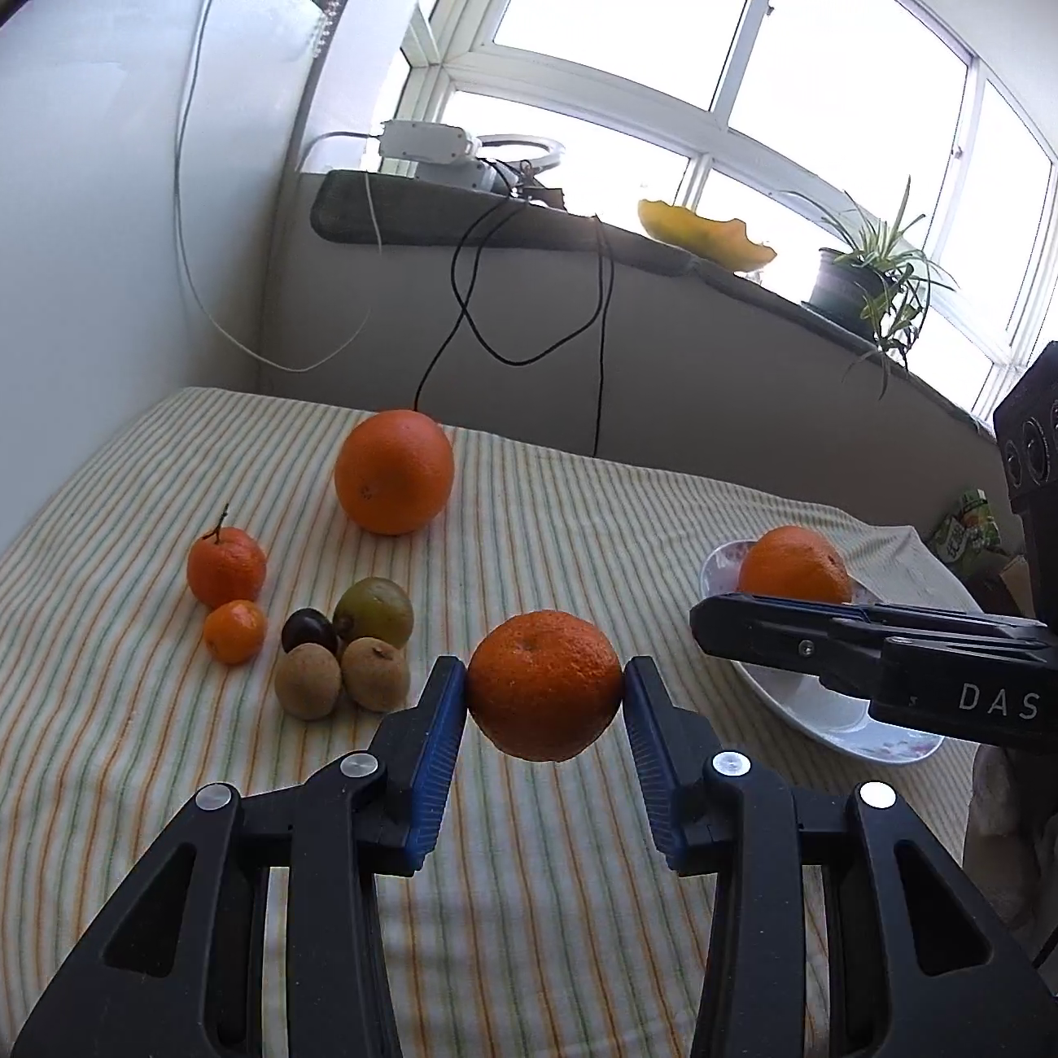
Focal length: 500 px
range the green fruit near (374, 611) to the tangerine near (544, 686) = 103 mm
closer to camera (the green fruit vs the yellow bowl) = The green fruit
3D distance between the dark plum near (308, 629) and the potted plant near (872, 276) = 716 mm
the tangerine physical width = 37 mm
